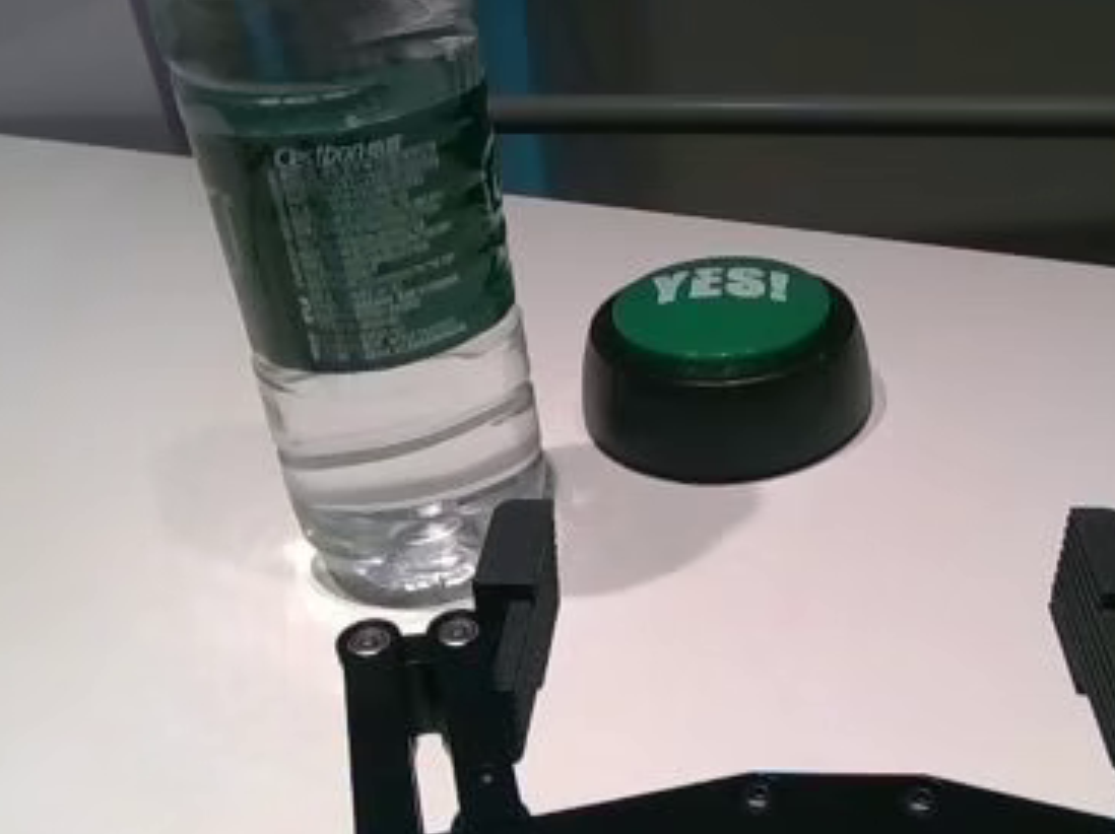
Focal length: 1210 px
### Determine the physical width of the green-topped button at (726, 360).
My estimate is 8.1 centimetres.

